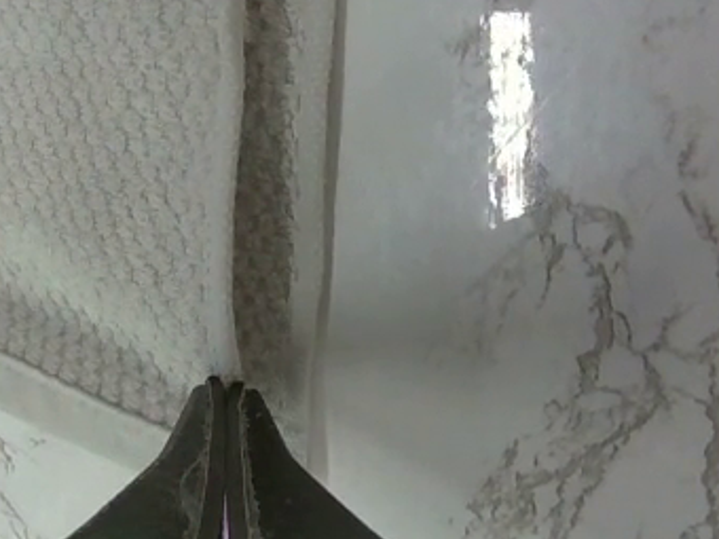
range delta point x=26, y=132 minus point x=531, y=480 (m): 0.03
proximity winner point x=343, y=227 vs point x=15, y=149: point x=343, y=227
point x=273, y=318 distance to camera (m): 0.15
camera depth of point x=472, y=385 (m): 0.14
point x=303, y=332 depth estimate (m): 0.15
